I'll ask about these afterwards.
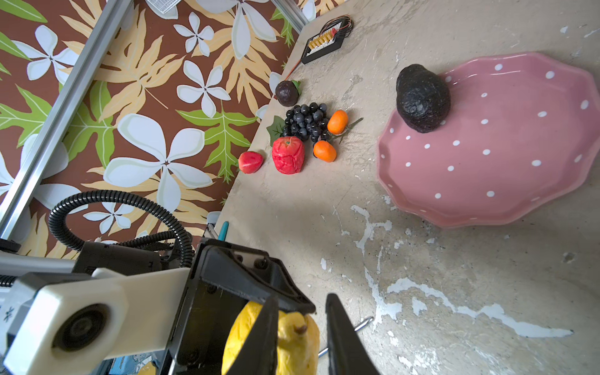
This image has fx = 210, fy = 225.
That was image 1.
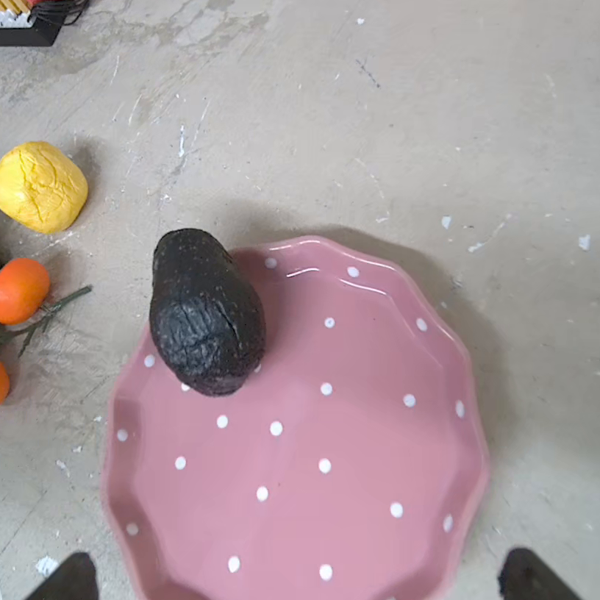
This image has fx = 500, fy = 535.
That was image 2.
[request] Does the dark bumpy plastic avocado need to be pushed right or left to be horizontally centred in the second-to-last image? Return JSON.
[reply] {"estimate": "left"}
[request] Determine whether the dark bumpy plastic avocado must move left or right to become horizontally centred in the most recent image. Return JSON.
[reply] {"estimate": "right"}
